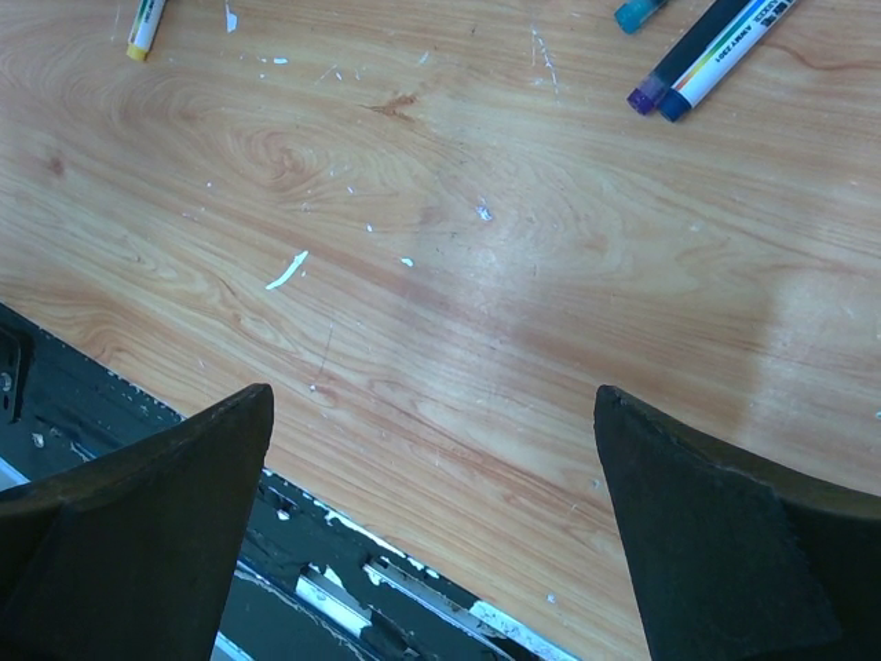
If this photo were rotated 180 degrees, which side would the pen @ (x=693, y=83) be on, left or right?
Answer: left
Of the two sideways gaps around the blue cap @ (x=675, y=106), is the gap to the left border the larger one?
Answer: yes
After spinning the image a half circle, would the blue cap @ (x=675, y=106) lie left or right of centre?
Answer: left
